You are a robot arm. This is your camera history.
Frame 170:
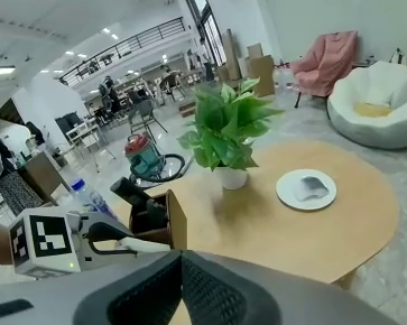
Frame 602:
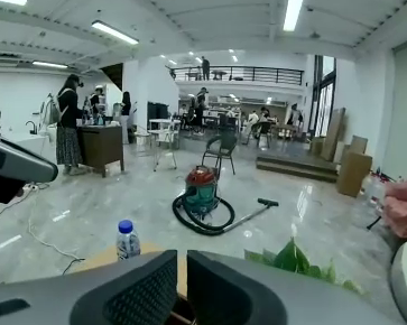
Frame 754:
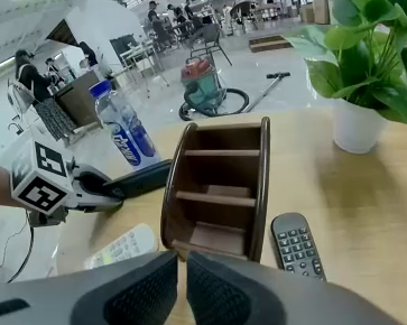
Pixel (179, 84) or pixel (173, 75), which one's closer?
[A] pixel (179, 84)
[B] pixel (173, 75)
[A] pixel (179, 84)
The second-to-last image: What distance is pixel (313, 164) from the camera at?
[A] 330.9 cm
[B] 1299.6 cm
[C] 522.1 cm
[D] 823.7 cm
[A] 330.9 cm
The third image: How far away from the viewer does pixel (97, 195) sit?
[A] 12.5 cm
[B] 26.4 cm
[B] 26.4 cm
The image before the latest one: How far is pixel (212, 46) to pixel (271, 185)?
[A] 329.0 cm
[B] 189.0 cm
[A] 329.0 cm
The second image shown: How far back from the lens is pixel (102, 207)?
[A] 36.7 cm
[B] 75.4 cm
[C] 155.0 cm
[C] 155.0 cm
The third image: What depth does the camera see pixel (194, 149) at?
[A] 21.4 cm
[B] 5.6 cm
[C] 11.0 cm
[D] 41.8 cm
[A] 21.4 cm
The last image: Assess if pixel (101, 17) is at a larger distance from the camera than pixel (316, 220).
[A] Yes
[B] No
[A] Yes
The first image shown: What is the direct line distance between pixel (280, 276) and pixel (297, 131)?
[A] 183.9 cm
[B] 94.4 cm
[A] 183.9 cm
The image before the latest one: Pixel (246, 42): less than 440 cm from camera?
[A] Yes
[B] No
[A] Yes
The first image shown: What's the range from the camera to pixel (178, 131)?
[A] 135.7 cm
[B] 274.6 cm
[B] 274.6 cm
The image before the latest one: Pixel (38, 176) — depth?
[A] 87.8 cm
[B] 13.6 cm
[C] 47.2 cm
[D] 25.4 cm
[B] 13.6 cm
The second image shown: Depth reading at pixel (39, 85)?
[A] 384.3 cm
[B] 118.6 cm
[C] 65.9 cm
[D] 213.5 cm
[A] 384.3 cm
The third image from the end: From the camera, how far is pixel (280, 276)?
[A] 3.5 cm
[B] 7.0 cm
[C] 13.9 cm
[B] 7.0 cm
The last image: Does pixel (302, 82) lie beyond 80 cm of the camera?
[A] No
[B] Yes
[B] Yes
